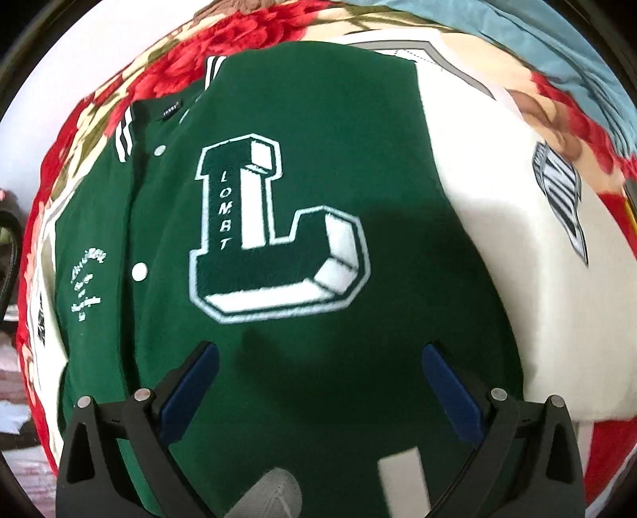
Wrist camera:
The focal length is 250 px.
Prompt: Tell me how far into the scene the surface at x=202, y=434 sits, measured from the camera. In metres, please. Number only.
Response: 0.135

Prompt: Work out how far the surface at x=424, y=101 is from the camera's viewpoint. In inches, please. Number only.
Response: 7.2

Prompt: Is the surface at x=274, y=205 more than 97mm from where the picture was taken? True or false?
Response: true

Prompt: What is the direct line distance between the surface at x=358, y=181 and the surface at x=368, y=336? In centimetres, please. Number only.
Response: 10.7

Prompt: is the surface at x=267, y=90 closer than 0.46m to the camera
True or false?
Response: true

